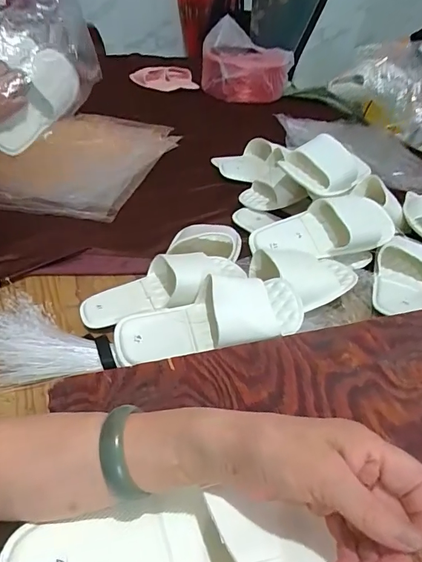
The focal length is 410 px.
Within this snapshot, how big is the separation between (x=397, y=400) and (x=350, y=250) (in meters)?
0.302

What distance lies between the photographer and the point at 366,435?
24.0cm

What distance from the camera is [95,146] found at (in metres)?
1.028

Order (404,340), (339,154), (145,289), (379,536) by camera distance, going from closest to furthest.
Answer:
(379,536) < (404,340) < (145,289) < (339,154)

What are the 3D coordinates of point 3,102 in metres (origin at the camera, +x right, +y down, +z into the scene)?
(-0.378, -0.325, 0.748)

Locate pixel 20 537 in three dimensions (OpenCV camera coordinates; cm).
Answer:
(-13.5, 18.1, 27.5)

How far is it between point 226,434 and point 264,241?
0.470m

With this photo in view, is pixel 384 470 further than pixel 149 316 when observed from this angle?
No

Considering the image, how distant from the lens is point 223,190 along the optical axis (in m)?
0.865

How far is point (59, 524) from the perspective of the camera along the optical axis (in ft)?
0.932

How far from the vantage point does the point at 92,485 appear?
0.274m

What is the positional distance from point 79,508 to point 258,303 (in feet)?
1.038

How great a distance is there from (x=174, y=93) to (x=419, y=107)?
2.729 ft

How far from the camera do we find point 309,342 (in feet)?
1.599

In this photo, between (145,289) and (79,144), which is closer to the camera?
(145,289)

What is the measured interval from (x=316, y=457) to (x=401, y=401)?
24.8 centimetres

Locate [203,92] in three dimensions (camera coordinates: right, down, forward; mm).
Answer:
(-28, -684, 1527)

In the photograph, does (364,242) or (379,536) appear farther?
(364,242)

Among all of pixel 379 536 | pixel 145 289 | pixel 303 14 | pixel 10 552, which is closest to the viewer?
pixel 379 536

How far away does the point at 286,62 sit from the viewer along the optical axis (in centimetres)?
155.6

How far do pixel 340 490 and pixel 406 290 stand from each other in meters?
0.505

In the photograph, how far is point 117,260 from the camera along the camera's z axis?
0.652m

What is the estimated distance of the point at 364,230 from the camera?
0.681m
